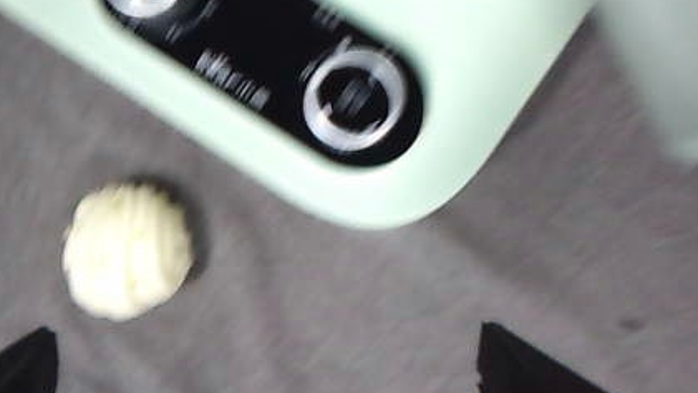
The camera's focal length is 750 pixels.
**Question:** what sideways move puts the gripper in line with the smooth round bun? (Unit: centimeters) No need to be exact.
**Answer:** About 6 cm left, I think.

